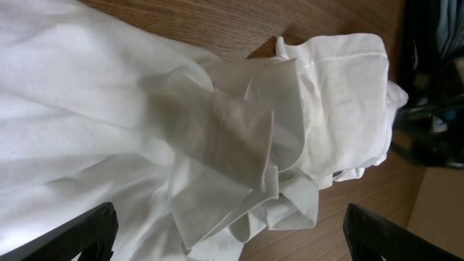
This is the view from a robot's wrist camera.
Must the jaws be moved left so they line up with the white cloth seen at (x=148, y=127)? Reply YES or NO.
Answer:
YES
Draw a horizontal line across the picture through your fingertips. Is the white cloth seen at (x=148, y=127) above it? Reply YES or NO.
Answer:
YES
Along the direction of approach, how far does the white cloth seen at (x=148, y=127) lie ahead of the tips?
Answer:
5.9 centimeters
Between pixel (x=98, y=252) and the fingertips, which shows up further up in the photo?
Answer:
the fingertips
